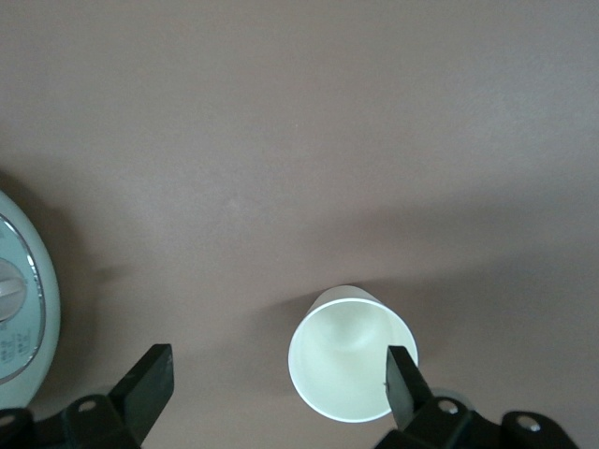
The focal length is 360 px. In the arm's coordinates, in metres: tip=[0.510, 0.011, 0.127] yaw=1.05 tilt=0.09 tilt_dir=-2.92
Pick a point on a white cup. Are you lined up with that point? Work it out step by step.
White cup: at (342, 339)
Where the gripper would land: (300, 300)
Offset right in the image ~ 0.033 m
Offset up in the image ~ -0.031 m
Image right, in the arm's axes = (cos(yaw), sin(yaw)) = (cos(1.05), sin(1.05)) = (0.498, 0.867)
Image up, in the arm's axes = (-sin(yaw), cos(yaw)) = (-0.867, 0.498)
Move = offset right * image right + offset up * image up = 0.033 * (0.498, 0.867) + (-0.031) * (-0.867, 0.498) = (0.043, 0.013) m
Goal = tip + move = (0.510, 0.011) + (0.043, 0.013) = (0.553, 0.024) m
Distance to move = sqrt(0.043**2 + 0.013**2) = 0.045 m
Lined up (within 0.02 m)? 0.045 >= 0.02, so no
